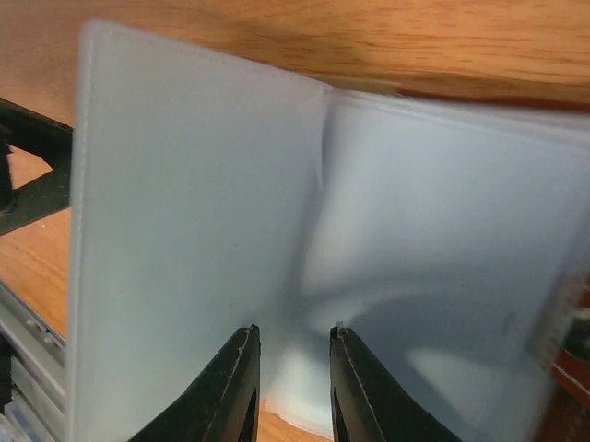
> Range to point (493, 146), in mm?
79 mm
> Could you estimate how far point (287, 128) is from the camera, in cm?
9.3 cm
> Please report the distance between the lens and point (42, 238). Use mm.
223 mm
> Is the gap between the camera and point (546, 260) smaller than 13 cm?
yes
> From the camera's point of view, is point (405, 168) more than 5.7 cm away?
yes
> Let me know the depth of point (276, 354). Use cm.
11.1 cm
